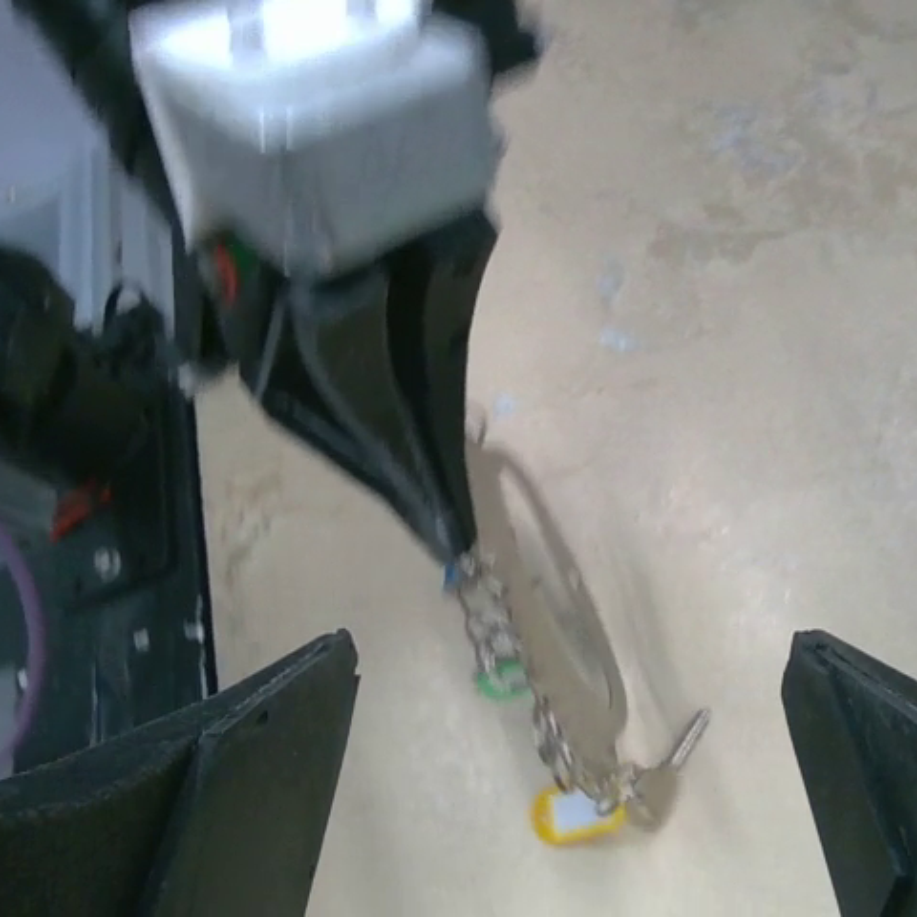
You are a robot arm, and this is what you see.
> From the tips of the fingers, how far is it to the keys at column 574, row 816?
~221 mm
